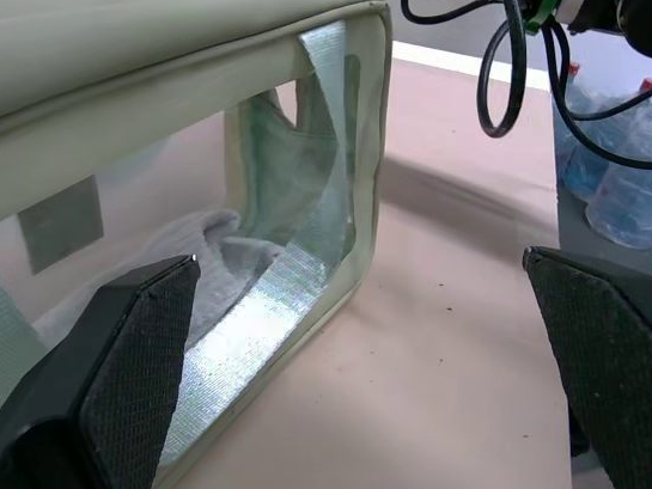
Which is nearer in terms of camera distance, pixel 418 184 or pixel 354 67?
pixel 354 67

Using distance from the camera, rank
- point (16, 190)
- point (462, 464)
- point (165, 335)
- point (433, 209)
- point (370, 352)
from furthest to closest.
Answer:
point (433, 209) → point (370, 352) → point (462, 464) → point (16, 190) → point (165, 335)

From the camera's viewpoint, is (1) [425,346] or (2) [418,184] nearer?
(1) [425,346]

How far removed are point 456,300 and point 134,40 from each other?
8.51 inches

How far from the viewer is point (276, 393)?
0.695 ft

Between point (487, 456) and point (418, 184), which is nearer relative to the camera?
point (487, 456)

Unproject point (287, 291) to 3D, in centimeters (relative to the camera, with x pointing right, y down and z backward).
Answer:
(-1.8, 2.2, -22.3)

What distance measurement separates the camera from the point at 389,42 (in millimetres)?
209

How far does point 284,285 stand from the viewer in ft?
0.73

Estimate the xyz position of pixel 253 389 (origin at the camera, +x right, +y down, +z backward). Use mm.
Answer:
(-33, 65, -211)

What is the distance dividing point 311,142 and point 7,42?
0.461 feet

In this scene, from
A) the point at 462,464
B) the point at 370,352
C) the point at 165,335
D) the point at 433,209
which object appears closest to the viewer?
the point at 165,335

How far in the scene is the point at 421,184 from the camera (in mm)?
373

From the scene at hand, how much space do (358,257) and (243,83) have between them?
0.432 feet

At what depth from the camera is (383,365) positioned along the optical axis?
0.23 m

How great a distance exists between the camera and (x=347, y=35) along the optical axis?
188mm

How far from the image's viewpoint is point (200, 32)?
0.13 metres

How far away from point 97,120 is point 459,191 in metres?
0.30

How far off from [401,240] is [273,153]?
0.371 feet

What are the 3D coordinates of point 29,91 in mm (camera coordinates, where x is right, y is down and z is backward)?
(-63, -33, -98)

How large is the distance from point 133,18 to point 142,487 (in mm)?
105

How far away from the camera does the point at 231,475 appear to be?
181 mm

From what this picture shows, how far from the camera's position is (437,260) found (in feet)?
0.99
